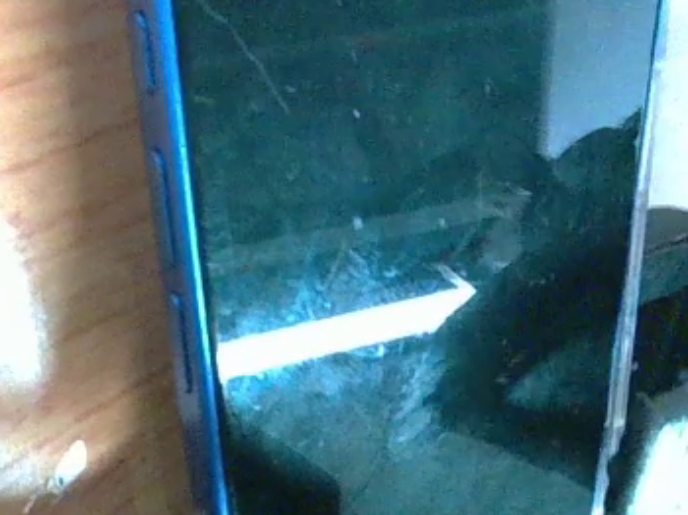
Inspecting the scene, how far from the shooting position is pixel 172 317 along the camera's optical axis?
8.2cm

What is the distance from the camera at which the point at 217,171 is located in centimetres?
7.6

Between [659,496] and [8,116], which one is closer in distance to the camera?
[8,116]

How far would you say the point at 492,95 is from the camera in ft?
0.314

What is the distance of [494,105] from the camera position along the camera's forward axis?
97 mm

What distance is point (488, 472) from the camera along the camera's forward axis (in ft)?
0.378

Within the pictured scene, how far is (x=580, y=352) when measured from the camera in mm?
119

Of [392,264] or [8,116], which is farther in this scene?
[392,264]

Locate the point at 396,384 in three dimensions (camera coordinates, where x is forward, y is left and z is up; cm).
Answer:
(9.9, -0.6, -1.6)

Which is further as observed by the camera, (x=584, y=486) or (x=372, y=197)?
(x=584, y=486)

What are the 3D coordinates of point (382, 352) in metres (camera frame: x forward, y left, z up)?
(0.096, -0.005, -0.012)

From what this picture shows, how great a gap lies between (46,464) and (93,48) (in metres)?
0.044

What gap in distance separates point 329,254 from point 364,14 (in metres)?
0.026

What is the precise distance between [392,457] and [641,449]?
0.030m

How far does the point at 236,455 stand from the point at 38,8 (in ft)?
0.168

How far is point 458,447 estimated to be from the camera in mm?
110

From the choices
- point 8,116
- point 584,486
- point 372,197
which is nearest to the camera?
point 8,116

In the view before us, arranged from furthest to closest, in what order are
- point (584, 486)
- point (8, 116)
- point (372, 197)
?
point (584, 486) → point (372, 197) → point (8, 116)

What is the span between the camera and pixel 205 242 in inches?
3.03

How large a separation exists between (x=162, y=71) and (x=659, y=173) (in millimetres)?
233

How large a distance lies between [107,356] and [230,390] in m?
0.015

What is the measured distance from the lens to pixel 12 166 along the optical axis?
0.070m

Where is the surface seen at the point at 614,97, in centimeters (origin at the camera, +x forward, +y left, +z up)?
(11.3, -3.7, 2.2)
